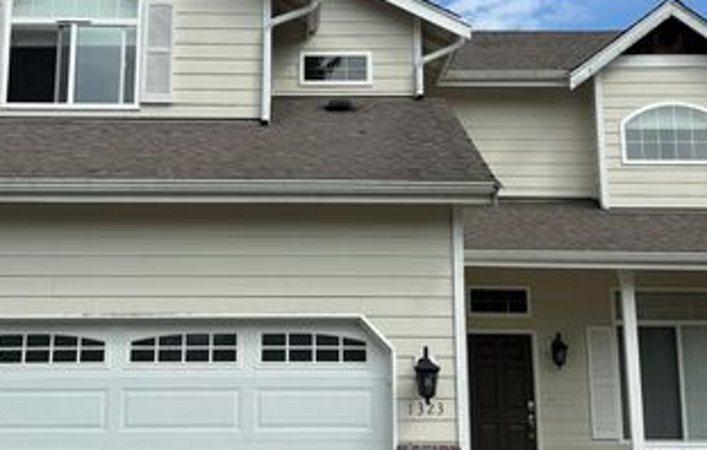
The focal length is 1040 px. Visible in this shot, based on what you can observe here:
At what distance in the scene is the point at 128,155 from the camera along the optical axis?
981 cm

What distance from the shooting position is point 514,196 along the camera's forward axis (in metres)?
14.3

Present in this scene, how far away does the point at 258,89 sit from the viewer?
1116 cm

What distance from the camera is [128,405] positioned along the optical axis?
31.0 feet

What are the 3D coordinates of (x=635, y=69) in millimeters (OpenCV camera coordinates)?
(3854, -2134, 14175)

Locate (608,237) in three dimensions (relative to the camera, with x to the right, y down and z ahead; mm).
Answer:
(3039, 142, 12511)

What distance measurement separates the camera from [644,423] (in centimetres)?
1350

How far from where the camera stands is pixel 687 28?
14.1 metres

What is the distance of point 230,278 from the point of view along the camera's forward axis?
9502 mm

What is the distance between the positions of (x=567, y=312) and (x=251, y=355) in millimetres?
5488

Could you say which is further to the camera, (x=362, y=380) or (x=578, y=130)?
(x=578, y=130)

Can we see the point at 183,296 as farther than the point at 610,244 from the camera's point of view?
No

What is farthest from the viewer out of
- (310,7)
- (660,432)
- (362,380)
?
(660,432)

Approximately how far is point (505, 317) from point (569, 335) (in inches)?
33.2

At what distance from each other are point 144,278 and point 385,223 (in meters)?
2.26

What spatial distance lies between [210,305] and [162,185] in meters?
1.19

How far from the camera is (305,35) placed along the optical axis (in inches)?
496

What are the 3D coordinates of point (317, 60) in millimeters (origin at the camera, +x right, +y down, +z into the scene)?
(-453, -2048, 12782)

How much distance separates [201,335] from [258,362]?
0.58 m

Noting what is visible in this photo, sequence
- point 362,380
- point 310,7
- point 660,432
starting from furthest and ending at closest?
point 660,432
point 310,7
point 362,380

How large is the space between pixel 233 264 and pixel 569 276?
570cm

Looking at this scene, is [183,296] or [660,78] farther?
[660,78]

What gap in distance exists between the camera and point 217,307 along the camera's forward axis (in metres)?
9.47
